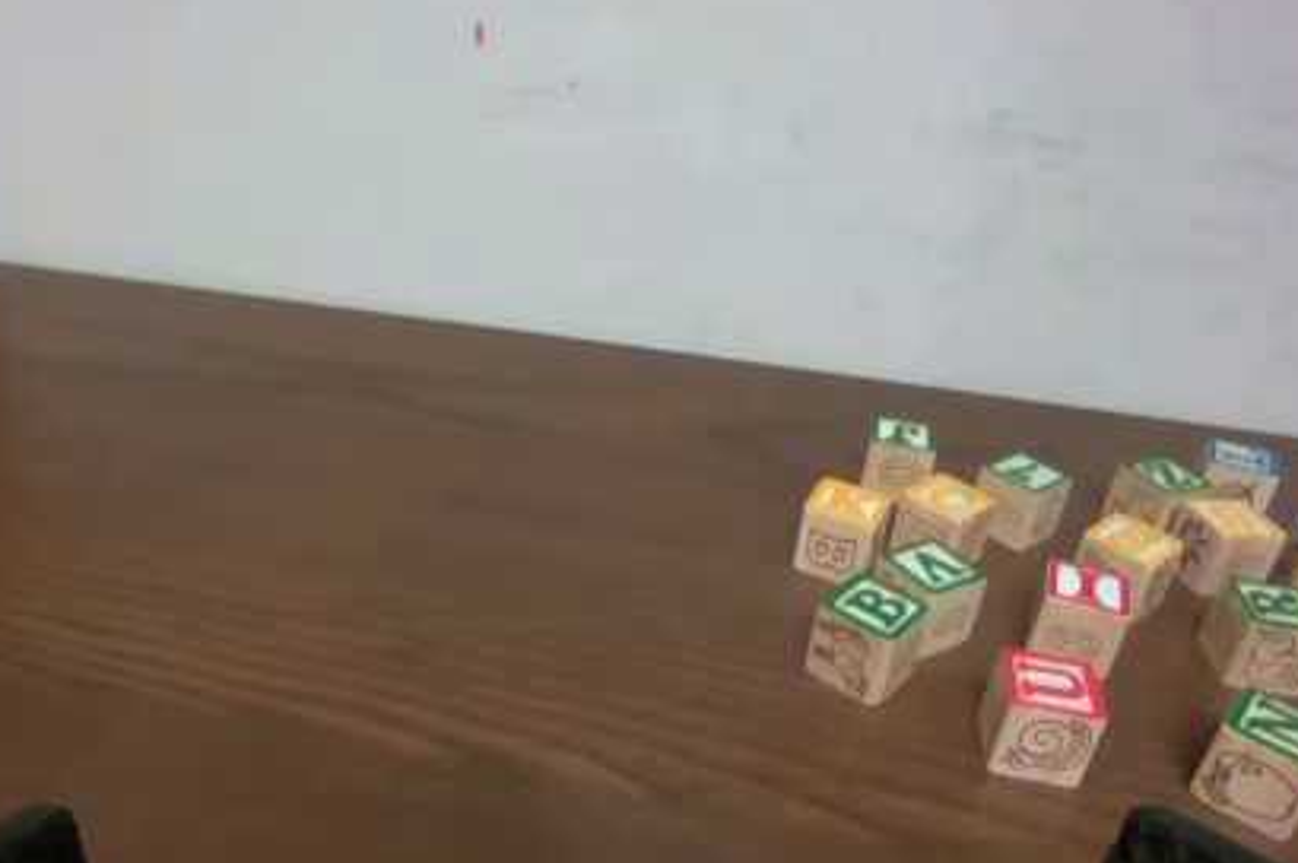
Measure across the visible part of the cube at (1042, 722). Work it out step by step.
Actual size ~ 3.9 cm
Endpoints: (1032, 777), (1054, 659)
Size in pixels = sqrt((1054 - 1032)**2 + (777 - 659)**2) = 120 px
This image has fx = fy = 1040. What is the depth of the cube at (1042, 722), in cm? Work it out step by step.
Distance from the camera = focal length * actual size / size in pixels = 1040 * 3.9 / 120 = 33.8 cm
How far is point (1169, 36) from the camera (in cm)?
49.6
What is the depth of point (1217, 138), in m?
0.51
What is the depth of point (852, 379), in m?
0.60
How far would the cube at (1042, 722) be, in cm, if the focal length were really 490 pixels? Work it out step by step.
Distance from the camera = focal length * actual size / size in pixels = 490 * 3.9 / 120 = 15.9 cm
